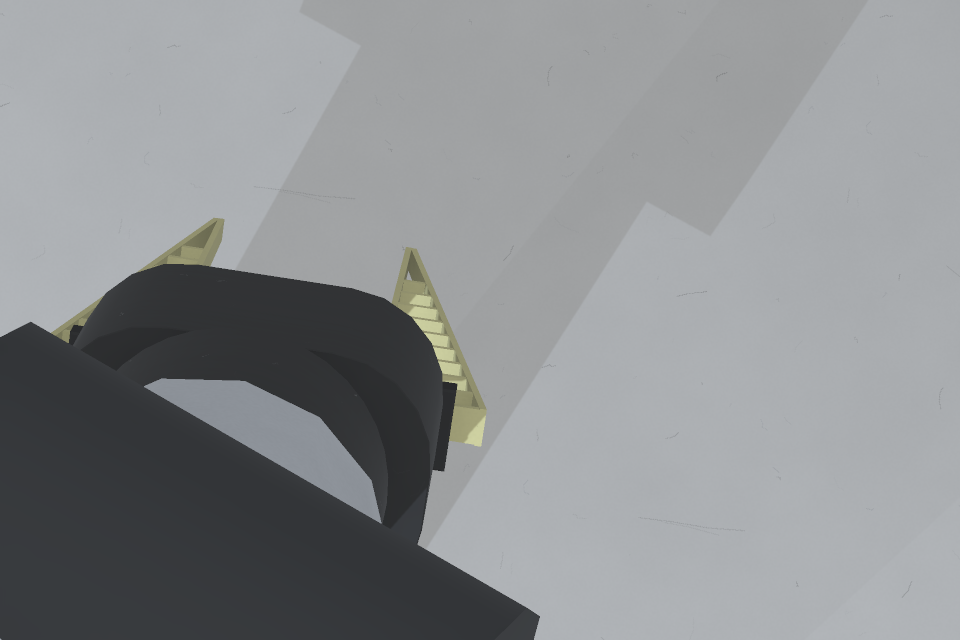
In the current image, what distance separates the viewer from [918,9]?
106.3 cm

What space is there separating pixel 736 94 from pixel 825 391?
4.11 inches

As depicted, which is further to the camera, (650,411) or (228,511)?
(650,411)

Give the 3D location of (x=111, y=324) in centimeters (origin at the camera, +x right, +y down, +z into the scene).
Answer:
(-7.5, 0.1, 66.9)

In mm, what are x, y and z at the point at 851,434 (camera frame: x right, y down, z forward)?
(115, 35, 1012)

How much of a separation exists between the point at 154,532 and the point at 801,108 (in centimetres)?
55.7

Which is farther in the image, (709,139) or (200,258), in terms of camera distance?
(709,139)

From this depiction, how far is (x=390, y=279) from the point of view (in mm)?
1031

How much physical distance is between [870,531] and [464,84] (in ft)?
0.641

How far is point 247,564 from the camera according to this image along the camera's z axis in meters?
0.526

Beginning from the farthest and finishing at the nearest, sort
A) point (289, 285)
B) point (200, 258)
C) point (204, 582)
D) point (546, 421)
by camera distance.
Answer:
point (546, 421) → point (200, 258) → point (289, 285) → point (204, 582)

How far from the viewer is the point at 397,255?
1.034 m

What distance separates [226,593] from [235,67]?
0.552 meters

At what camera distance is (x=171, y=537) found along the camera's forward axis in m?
0.527

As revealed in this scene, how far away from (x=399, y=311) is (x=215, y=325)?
0.053 meters

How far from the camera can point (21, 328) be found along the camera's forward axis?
55.9cm

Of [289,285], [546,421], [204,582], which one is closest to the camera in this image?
[204,582]

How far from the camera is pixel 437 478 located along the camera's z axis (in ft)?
3.305

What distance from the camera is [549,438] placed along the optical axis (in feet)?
3.319

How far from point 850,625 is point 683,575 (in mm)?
53

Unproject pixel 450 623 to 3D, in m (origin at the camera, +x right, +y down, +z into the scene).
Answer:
(-0.005, 0.049, 0.528)

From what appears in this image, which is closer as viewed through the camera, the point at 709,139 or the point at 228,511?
the point at 228,511

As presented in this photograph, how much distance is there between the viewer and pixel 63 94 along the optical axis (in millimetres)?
1054
